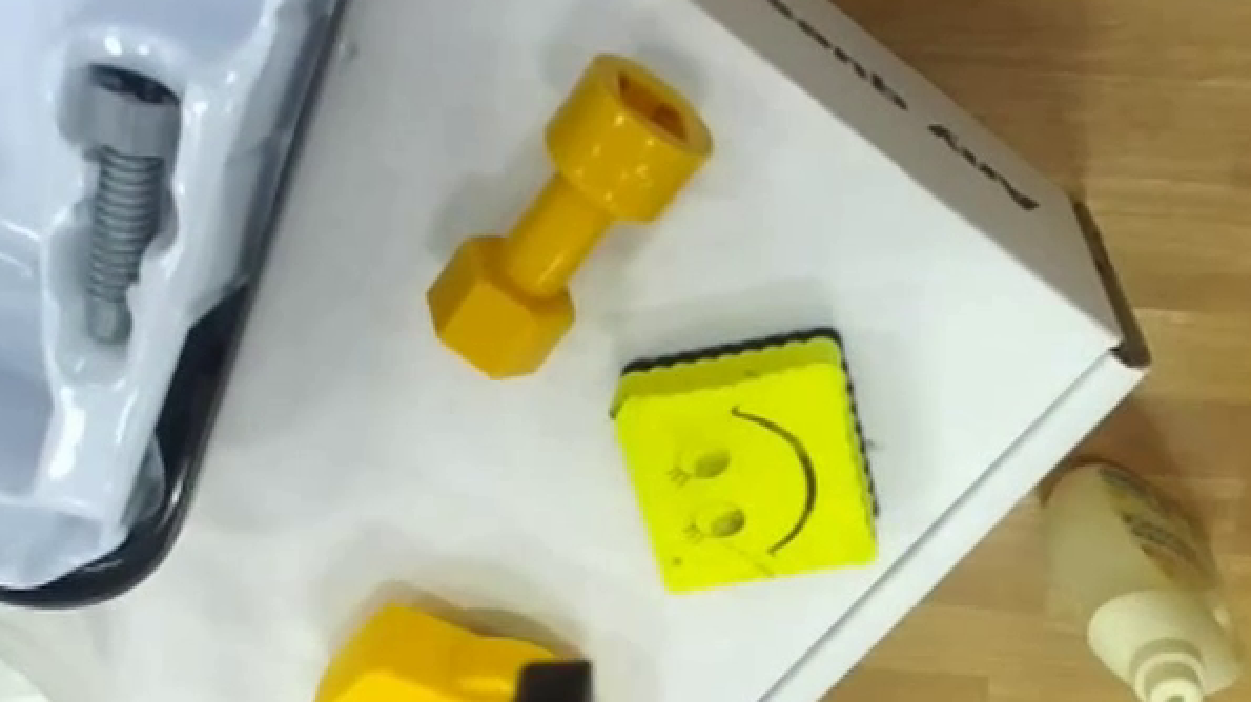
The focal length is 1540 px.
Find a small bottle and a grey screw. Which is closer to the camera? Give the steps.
Small bottle: pixel (1128, 547), depth: about 43.2 cm
Grey screw: pixel (129, 99), depth: about 27.3 cm
Depths: 27.3 < 43.2
Closer to the camera: grey screw
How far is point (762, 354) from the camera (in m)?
0.332
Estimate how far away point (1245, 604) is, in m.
0.497
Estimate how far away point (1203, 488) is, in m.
0.477
